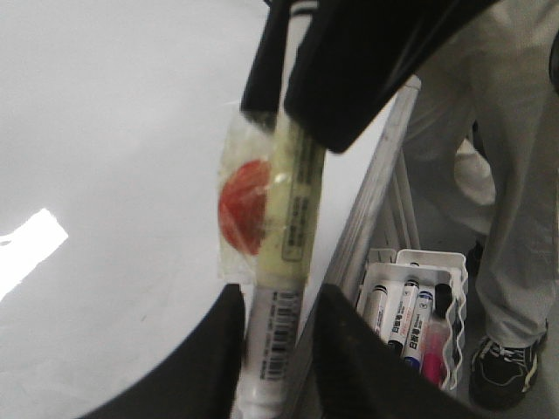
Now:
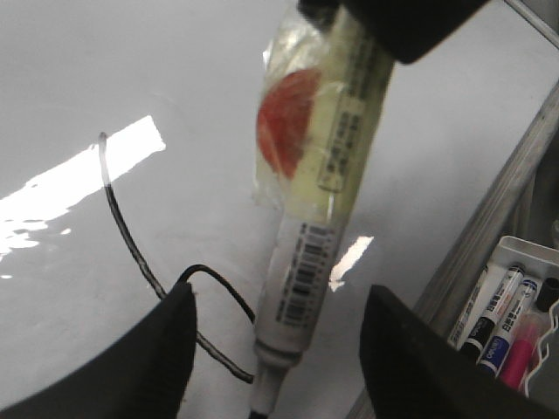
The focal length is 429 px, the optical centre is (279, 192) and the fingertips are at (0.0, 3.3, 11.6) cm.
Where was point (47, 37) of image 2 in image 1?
out of view
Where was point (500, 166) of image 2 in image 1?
[354, 195]
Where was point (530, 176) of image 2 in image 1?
[384, 197]
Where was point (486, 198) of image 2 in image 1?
[345, 230]
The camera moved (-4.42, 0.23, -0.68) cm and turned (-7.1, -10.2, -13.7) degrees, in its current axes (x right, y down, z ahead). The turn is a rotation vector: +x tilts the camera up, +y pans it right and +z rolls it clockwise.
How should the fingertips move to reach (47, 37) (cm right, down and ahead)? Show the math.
In image 1: out of view, so can't triangulate
Depth by eye ≈ 21.3 cm
Right of the camera ≈ -11.4 cm
Down from the camera ≈ -7.6 cm
Offset = (right, down, depth) - fingertips = (-11.4, -7.6, 21.3) - (0.0, 3.3, 11.6) = (-11.4, -10.9, 9.7) cm
If I closed now, would that point be between the fingertips? no
